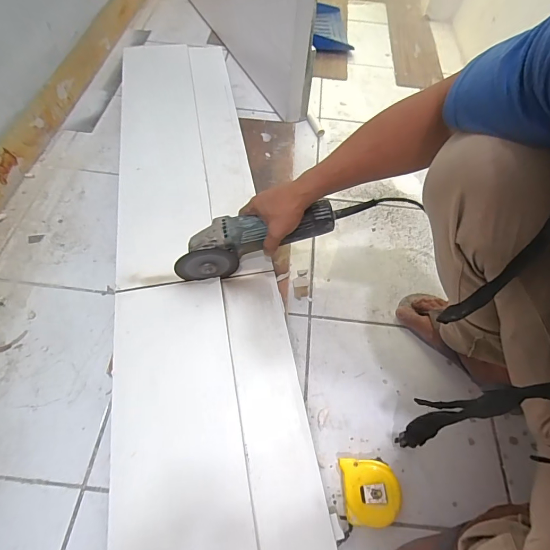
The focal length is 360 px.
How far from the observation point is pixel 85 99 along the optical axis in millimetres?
894

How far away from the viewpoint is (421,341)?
0.628 metres

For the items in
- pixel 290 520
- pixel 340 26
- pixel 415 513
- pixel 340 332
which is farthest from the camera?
pixel 340 26

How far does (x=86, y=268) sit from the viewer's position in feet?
2.162

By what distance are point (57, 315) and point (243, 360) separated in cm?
33.7

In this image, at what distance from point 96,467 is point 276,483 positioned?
253 millimetres

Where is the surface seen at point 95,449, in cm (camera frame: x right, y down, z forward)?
(-25.7, 25.1, 50.9)

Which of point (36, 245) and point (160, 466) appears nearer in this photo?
point (160, 466)

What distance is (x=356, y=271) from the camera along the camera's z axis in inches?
27.38

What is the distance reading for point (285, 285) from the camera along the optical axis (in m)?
0.641

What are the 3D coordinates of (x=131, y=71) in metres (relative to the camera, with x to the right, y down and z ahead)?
(-0.362, -0.513, 0.895)

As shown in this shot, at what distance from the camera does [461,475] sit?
51.9 centimetres

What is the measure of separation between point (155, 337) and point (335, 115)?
74.6 cm

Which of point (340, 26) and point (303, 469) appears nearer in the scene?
point (303, 469)

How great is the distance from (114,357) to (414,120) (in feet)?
1.700

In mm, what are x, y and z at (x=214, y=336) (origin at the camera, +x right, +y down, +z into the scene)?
(-96, 98, 561)

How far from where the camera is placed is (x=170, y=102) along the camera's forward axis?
85.6 cm

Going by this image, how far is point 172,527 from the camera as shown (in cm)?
43.1

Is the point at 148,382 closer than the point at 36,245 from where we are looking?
Yes

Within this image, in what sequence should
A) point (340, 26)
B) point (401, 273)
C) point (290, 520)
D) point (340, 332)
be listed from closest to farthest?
1. point (290, 520)
2. point (340, 332)
3. point (401, 273)
4. point (340, 26)

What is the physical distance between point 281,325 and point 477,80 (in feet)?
1.332

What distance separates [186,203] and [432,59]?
96.7cm

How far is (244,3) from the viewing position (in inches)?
35.92
